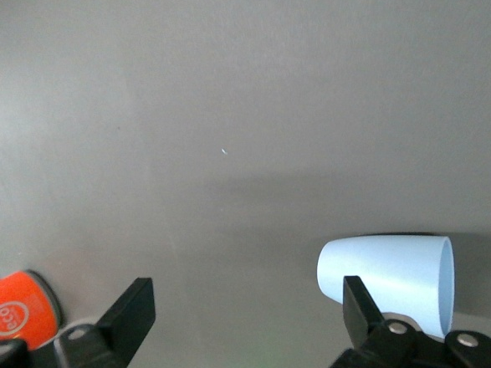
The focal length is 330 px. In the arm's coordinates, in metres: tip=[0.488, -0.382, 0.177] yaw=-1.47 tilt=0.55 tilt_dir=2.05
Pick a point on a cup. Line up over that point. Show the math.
Cup: pixel (406, 269)
Spot straight below the gripper: (352, 192)
Gap right in the picture ≈ 0.061 m
Gap up in the picture ≈ -0.037 m
Picture right, in the arm's axes = (cos(yaw), sin(yaw)) = (cos(-1.47), sin(-1.47)) = (0.101, -0.995)
Picture up, in the arm's axes = (-sin(yaw), cos(yaw)) = (0.995, 0.101)
Move = gap right · picture right + gap up · picture up = 0.061 · (0.101, -0.995) + (-0.037) · (0.995, 0.101) = (-0.031, -0.064) m
Target = tip + move = (0.488, -0.382) + (-0.031, -0.064) = (0.457, -0.446) m
Distance to move = √((-0.031)² + (-0.064)²) = 0.071 m
Lined up already (within 0.02 m)? 0.071 ≥ 0.02, so no
